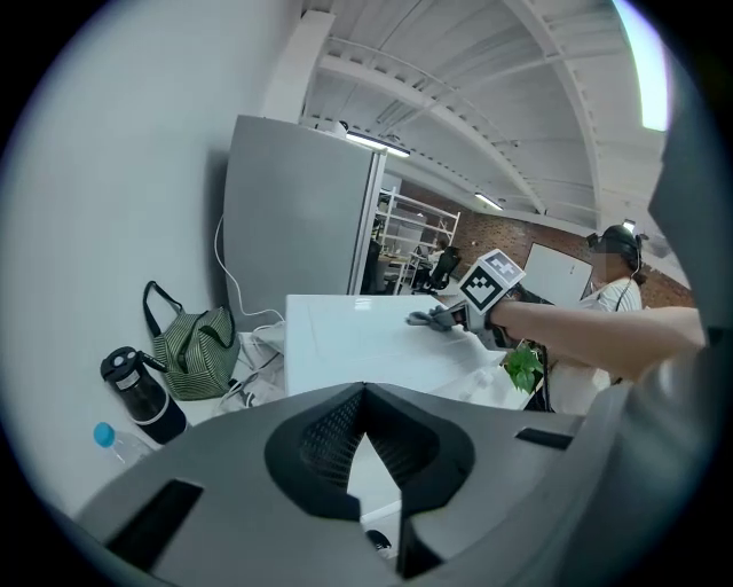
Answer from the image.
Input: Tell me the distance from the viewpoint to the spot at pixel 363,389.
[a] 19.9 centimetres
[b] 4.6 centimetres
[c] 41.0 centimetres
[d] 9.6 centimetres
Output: d
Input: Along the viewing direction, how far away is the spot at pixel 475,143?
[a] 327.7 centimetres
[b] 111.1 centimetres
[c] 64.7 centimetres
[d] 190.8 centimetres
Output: d
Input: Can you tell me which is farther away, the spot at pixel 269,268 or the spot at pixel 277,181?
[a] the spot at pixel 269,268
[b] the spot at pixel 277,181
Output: a
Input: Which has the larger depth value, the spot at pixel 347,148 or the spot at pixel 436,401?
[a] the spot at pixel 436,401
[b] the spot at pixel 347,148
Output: b
